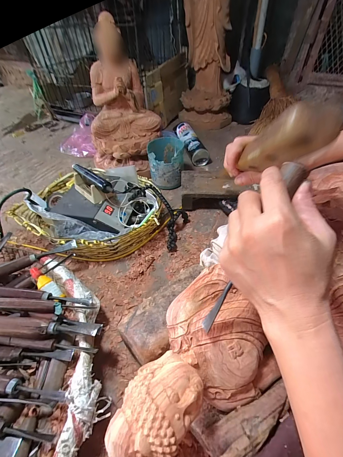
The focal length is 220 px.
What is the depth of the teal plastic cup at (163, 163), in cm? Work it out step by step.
Endpoints: (165, 136), (165, 190)
True size ≈ 16.7 cm
Size in pixels = 190 - 136 = 54 px
Depth = focal length × true size / size in pixels = 220 × 16.7 / 54 = 68.0 cm
